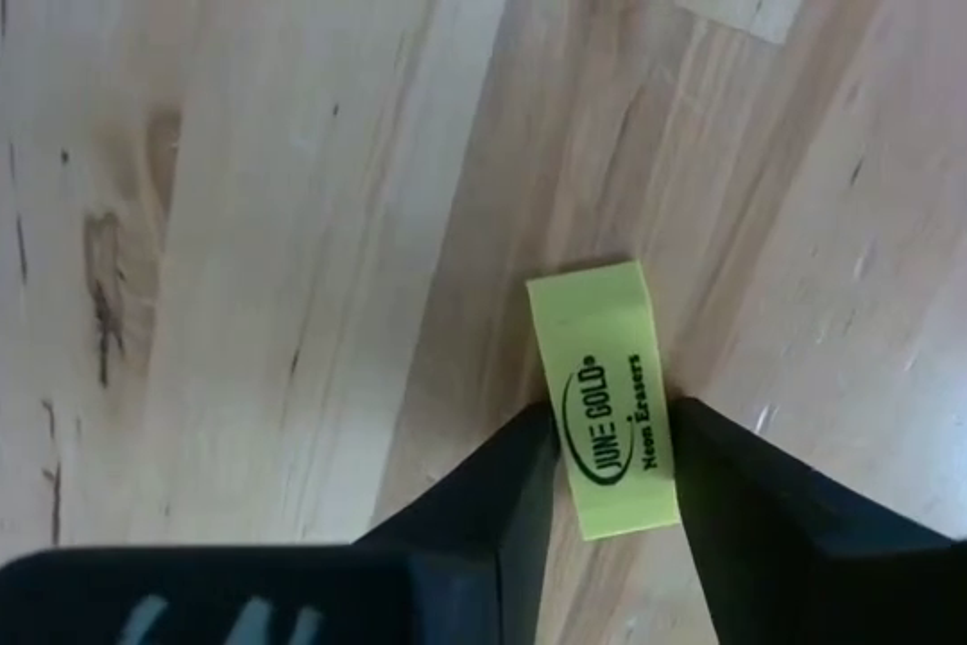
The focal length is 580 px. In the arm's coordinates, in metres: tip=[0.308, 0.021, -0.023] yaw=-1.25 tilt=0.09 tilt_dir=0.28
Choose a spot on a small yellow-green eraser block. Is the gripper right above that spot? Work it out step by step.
Small yellow-green eraser block: at (602, 398)
Spot straight below the gripper: (618, 422)
Error right in the picture ~ -0.004 m
Error up in the picture ~ 0.013 m
Picture right, in the arm's axes = (cos(yaw), sin(yaw)) = (cos(-1.25), sin(-1.25)) = (0.315, -0.949)
Picture up, in the arm's axes = (-sin(yaw), cos(yaw)) = (0.949, 0.315)
Move = error right * picture right + error up * picture up = -0.004 * (0.315, -0.949) + 0.013 * (0.949, 0.315) = (0.011, 0.008) m
Target = tip + move = (0.308, 0.021) + (0.011, 0.008) = (0.319, 0.029) m
Distance to move = sqrt(0.011**2 + 0.008**2) = 0.014 m
Lined up (within 0.02 m)? 0.014 < 0.02, so yes
